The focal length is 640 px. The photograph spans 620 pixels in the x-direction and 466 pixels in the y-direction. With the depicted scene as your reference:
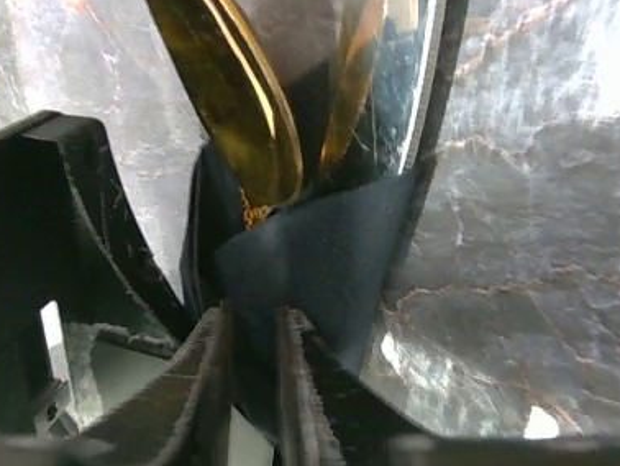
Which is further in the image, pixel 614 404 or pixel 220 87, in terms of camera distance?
pixel 220 87

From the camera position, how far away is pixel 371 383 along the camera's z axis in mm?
99

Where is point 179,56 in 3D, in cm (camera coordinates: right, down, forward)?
(-2.8, -3.7, 13.5)

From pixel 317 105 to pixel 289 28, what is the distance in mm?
16

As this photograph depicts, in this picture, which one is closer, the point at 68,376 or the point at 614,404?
the point at 614,404

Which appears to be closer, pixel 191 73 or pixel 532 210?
pixel 532 210

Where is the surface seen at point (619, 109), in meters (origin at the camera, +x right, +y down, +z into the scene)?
(0.040, -0.016, 0.085)

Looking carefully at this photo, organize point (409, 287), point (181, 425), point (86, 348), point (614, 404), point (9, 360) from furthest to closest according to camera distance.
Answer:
point (86, 348)
point (9, 360)
point (409, 287)
point (614, 404)
point (181, 425)

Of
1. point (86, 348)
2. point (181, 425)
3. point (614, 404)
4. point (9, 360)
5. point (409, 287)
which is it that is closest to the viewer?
point (181, 425)

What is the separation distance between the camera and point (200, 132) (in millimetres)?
162

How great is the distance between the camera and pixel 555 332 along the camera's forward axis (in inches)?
4.19

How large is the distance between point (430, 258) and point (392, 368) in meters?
0.033

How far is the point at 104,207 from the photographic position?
15.9cm

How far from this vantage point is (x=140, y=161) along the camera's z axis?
0.639 feet

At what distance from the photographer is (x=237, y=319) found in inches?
6.17

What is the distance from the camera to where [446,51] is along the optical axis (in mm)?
100

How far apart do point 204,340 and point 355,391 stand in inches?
1.53

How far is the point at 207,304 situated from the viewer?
0.525 feet

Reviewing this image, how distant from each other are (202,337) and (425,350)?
0.045 meters

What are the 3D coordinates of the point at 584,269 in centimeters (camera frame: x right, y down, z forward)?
(4.1, 0.6, 9.8)

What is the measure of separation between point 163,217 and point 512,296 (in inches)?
4.71

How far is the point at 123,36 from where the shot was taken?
0.563 feet

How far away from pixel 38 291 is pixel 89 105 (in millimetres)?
76
